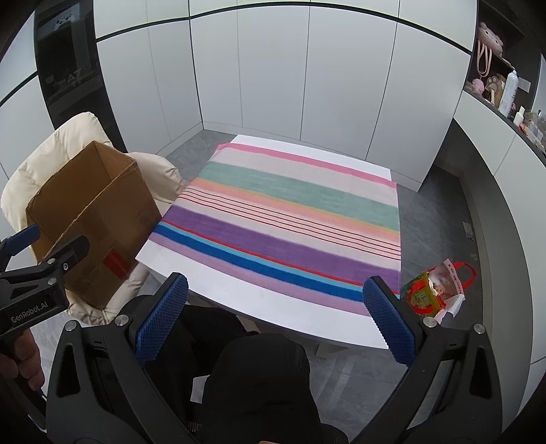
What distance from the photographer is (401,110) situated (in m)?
0.915

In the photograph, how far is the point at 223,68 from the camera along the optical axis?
3.903 feet

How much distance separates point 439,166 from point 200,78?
86.01 inches

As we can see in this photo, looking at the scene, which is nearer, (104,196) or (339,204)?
(104,196)

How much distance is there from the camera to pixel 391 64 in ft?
2.490

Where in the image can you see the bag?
(433, 290)

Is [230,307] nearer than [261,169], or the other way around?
[230,307]

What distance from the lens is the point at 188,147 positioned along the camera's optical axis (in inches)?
58.92

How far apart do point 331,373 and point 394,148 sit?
1.246 m

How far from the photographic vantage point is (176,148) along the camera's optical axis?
59.05 inches

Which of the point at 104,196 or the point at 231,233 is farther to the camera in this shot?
the point at 231,233

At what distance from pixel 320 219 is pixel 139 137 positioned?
130.8 centimetres

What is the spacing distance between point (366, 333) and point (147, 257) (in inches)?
18.19

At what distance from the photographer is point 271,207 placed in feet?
1.601

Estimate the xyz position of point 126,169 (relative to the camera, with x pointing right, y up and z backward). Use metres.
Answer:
(-0.280, 0.087, -0.323)

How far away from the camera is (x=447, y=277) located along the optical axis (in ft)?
1.763

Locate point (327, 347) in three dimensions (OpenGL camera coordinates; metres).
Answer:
(0.206, -0.507, -0.669)

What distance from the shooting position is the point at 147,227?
0.436m
